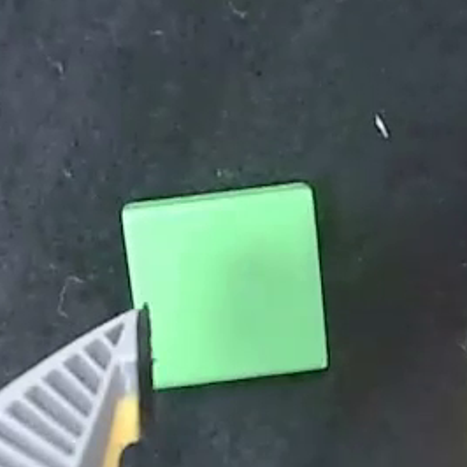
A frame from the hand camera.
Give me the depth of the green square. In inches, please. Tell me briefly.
About 6 inches from the camera.
